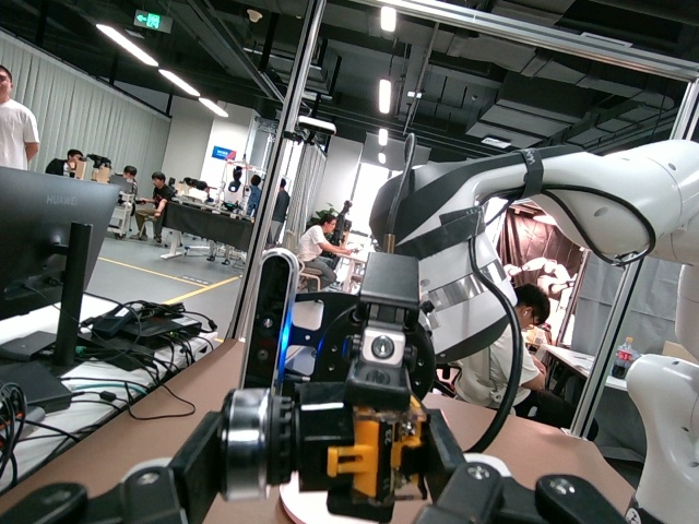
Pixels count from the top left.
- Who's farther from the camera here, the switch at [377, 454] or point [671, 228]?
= point [671, 228]
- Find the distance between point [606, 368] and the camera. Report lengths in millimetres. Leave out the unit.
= 1393
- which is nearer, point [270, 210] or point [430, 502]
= point [430, 502]
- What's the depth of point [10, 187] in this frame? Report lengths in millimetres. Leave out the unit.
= 749
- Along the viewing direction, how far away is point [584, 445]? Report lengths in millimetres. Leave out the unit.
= 1323
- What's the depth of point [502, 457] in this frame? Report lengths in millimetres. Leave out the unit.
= 1095
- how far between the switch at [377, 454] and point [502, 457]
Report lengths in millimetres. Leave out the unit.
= 1125
